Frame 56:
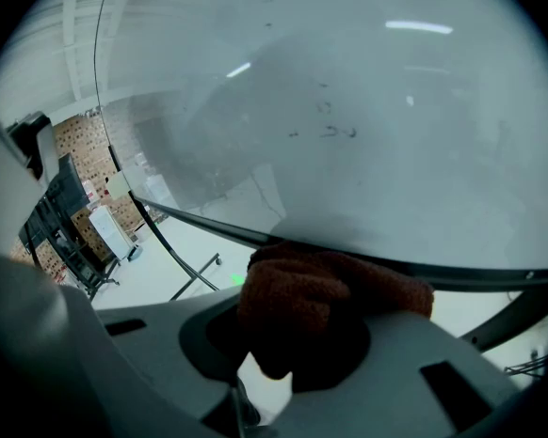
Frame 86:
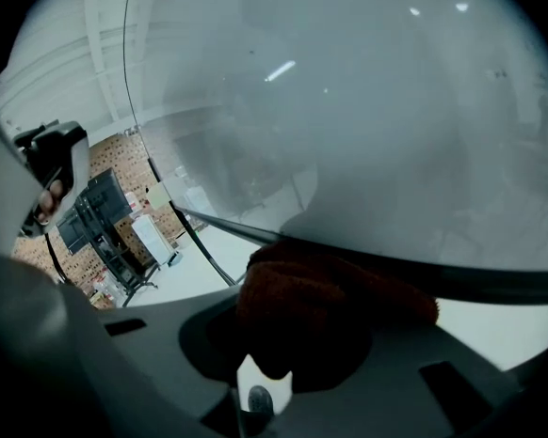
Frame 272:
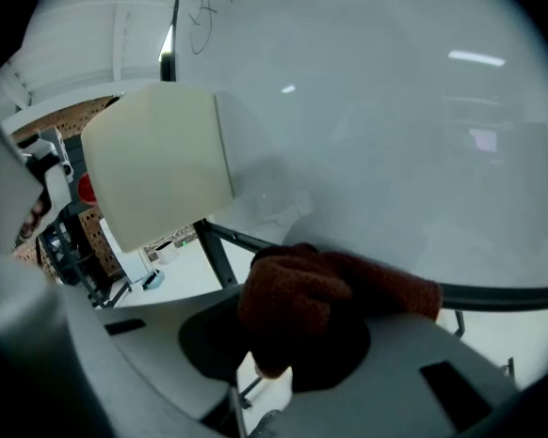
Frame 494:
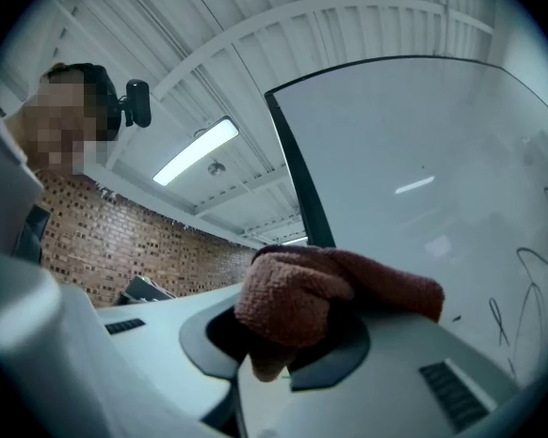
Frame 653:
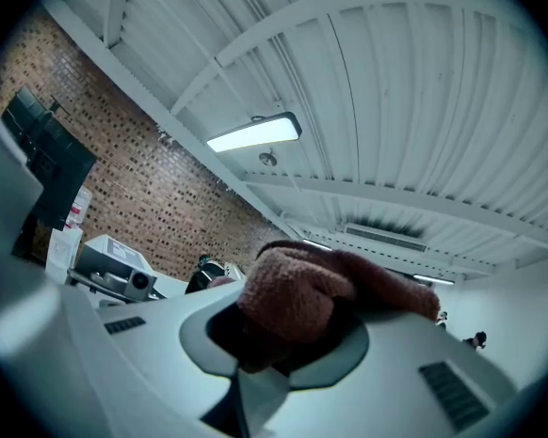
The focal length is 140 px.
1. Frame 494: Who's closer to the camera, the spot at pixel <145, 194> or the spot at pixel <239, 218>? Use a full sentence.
Looking at the spot at pixel <145, 194> and the spot at pixel <239, 218>, the camera sits closer to the spot at pixel <145, 194>.
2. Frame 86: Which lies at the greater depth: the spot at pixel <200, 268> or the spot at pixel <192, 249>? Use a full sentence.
Of the spot at pixel <200, 268> and the spot at pixel <192, 249>, the one sitting further away is the spot at pixel <192, 249>.
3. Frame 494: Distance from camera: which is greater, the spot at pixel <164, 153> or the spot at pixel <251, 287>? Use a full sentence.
Of the spot at pixel <164, 153> and the spot at pixel <251, 287>, the more distant from the viewpoint is the spot at pixel <164, 153>.
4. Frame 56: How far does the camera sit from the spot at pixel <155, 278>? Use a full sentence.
From the lens, the spot at pixel <155, 278> is about 1.27 meters away.
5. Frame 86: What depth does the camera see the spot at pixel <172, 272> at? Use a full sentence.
In camera coordinates, the spot at pixel <172, 272> has a depth of 1.78 meters.
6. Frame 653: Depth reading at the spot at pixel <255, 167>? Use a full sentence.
The spot at pixel <255, 167> has a depth from the camera of 2.35 meters.
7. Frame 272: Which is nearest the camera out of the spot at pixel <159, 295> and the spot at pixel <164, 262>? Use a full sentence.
From the camera's viewpoint, the closer of the spot at pixel <159, 295> and the spot at pixel <164, 262> is the spot at pixel <159, 295>.
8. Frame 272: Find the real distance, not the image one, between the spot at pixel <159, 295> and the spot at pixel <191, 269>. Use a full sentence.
The Euclidean distance from the spot at pixel <159, 295> to the spot at pixel <191, 269> measures 0.46 meters.
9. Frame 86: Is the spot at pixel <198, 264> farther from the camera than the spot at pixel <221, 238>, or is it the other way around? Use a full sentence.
Ranking the spot at pixel <198, 264> and the spot at pixel <221, 238> by depth, the farther comes out as the spot at pixel <221, 238>.
